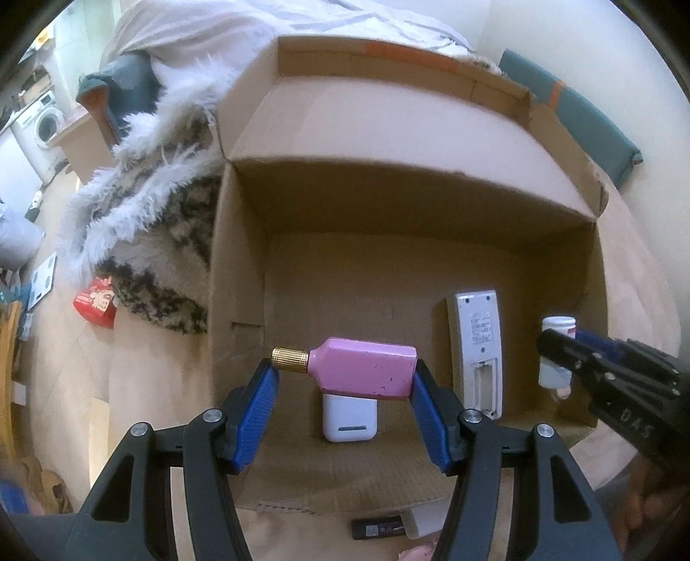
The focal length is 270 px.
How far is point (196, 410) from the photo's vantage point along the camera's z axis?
7.43 inches

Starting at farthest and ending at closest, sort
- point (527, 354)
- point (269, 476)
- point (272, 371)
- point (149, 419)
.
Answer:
point (527, 354) > point (149, 419) > point (269, 476) > point (272, 371)

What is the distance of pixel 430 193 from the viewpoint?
0.479 feet

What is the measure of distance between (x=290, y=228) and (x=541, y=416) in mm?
299

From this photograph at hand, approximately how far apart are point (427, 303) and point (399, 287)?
0.029 metres

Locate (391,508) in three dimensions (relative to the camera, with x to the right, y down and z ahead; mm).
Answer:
(26, 114, 105)

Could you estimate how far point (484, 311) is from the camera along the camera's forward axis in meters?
0.206

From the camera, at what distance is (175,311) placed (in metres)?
0.212

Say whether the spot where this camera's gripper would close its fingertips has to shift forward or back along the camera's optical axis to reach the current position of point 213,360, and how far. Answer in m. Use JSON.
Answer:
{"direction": "back", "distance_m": 0.026}

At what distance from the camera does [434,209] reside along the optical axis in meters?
0.169

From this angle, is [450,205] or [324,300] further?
[324,300]

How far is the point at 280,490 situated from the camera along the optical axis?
117 mm

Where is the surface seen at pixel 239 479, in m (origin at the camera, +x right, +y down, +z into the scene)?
(-0.058, 0.105, 0.114)

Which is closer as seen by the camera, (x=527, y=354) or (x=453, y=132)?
(x=453, y=132)

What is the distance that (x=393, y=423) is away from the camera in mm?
202

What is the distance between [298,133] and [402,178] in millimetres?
64

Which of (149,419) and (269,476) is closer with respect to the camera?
(269,476)

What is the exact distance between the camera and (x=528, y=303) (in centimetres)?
23.3

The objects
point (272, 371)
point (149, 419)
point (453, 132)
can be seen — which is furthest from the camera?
point (149, 419)

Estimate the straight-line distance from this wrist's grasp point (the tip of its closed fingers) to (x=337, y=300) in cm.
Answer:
9.0

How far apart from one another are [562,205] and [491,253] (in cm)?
10.3

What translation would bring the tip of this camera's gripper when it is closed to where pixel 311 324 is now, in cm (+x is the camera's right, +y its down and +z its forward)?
(-2.4, -1.0, 8.1)

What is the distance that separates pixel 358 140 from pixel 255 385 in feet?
0.437

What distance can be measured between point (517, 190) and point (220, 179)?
214mm

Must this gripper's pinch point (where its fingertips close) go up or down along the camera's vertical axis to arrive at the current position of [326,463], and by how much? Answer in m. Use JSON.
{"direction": "down", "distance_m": 0.082}

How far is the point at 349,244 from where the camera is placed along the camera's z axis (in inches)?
8.74

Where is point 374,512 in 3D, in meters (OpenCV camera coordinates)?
(0.017, 0.114, 0.103)
